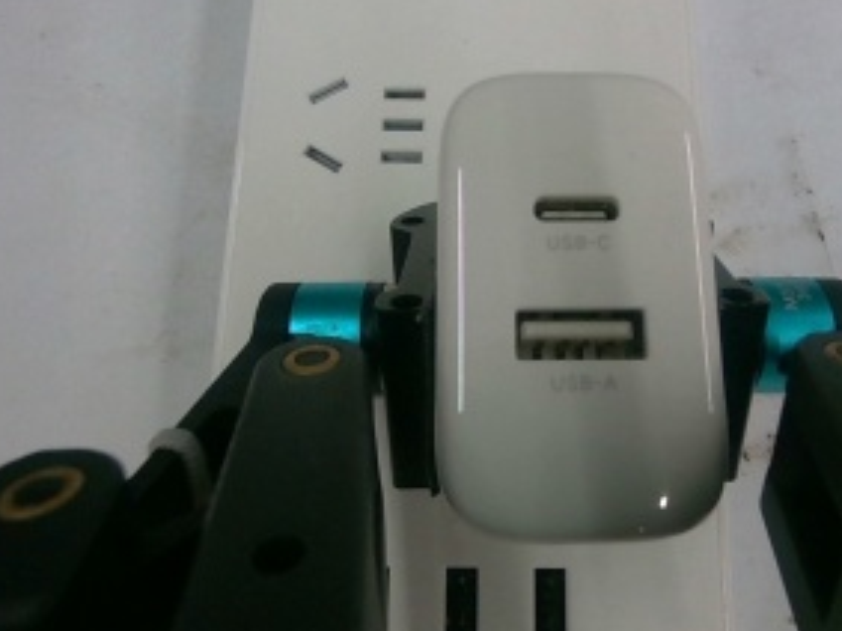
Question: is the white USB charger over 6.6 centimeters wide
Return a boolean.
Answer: False

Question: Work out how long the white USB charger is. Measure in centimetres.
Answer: Roughly 5.8 centimeters

